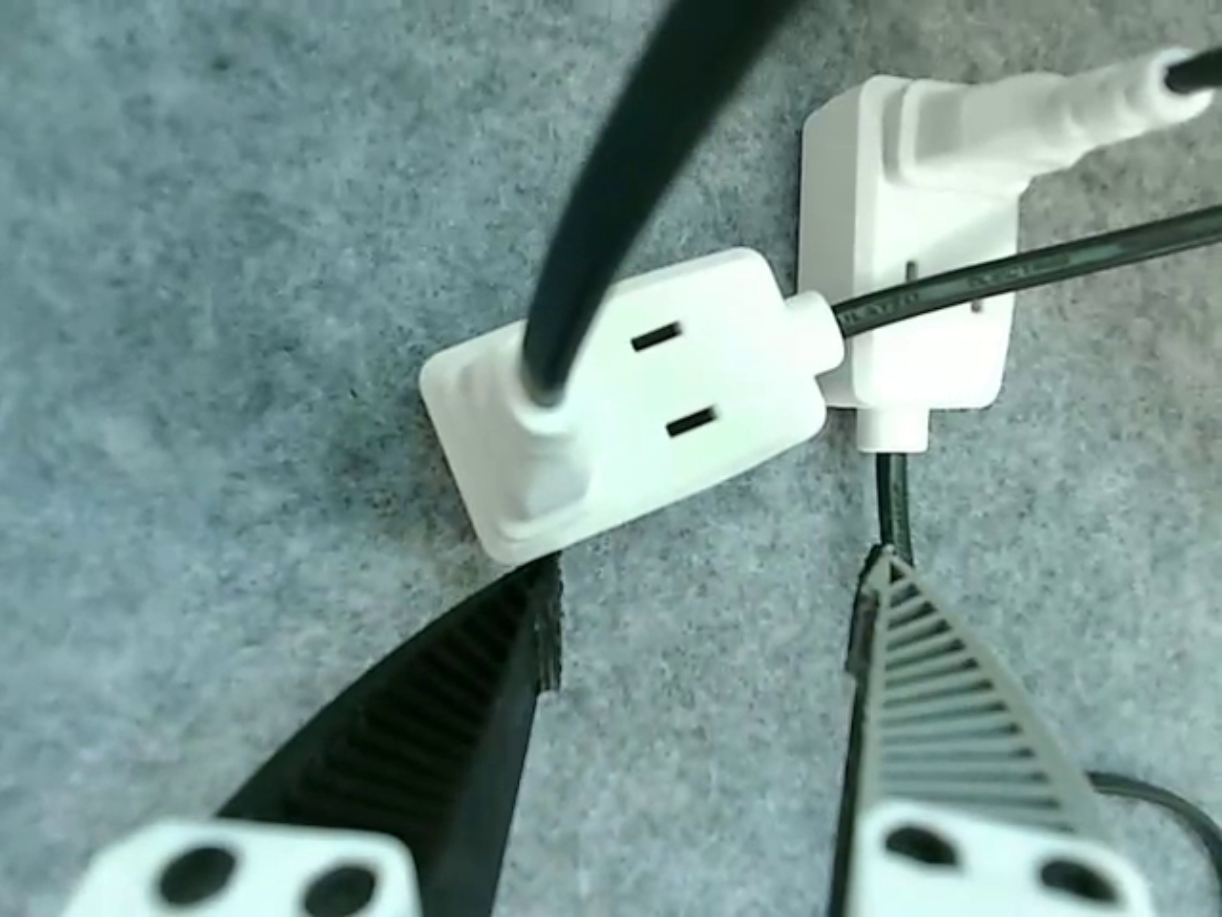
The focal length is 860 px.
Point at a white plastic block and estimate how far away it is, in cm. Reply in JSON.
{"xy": [694, 386], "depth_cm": 11.4}
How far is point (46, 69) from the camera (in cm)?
11.1
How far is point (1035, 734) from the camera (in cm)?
8.8
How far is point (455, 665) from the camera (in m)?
0.100
